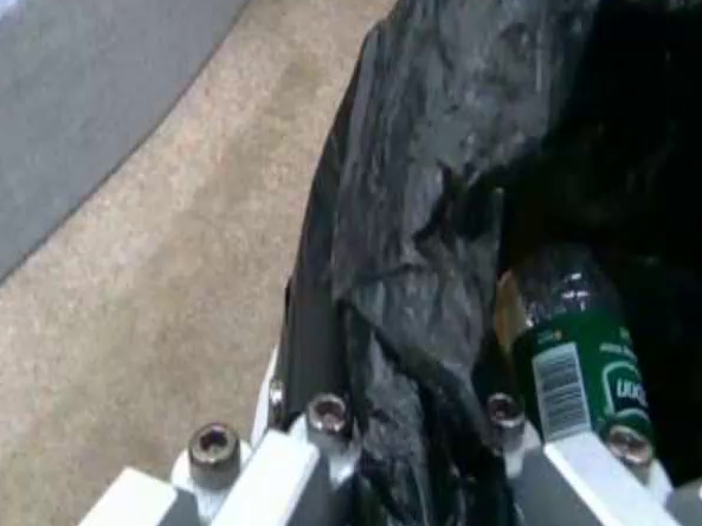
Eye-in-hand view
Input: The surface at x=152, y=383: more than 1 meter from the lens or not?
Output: no
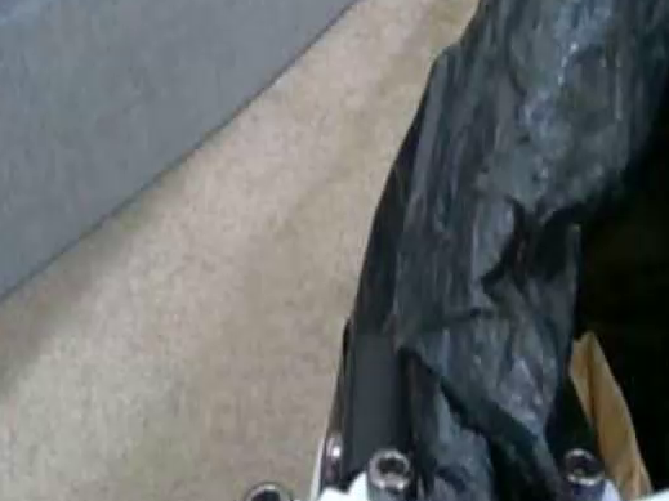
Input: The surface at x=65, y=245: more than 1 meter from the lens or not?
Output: no
